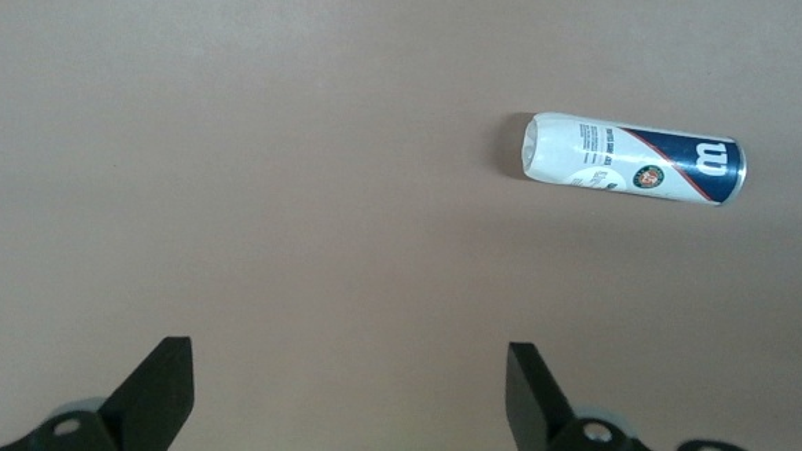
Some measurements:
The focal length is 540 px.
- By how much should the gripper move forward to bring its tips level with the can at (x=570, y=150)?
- 37.9 centimeters.
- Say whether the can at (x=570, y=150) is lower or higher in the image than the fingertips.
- Higher.
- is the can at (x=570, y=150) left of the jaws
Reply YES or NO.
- NO.
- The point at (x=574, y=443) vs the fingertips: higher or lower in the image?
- Lower.
